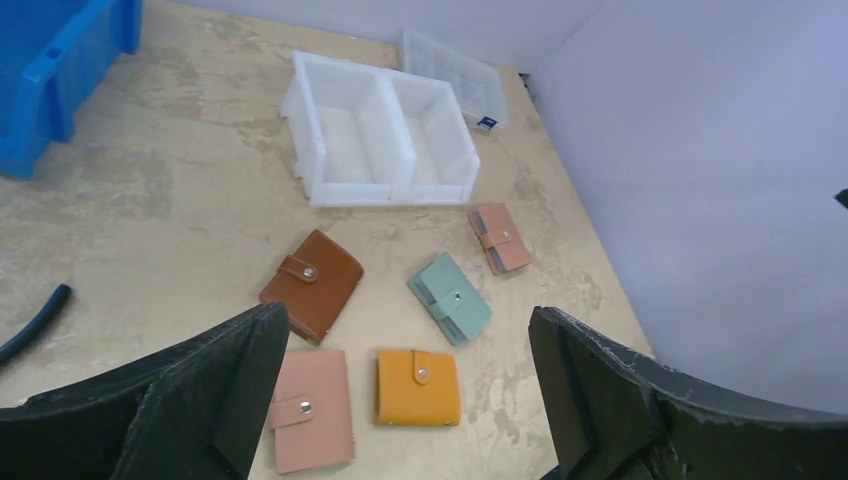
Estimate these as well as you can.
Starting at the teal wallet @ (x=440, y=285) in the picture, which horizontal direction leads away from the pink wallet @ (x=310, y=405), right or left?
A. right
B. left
A. right
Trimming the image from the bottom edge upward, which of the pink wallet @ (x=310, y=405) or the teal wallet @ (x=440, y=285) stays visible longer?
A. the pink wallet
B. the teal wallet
B. the teal wallet
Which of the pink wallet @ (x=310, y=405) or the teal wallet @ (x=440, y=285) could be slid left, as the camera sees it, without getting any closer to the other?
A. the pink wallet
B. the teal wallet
A. the pink wallet
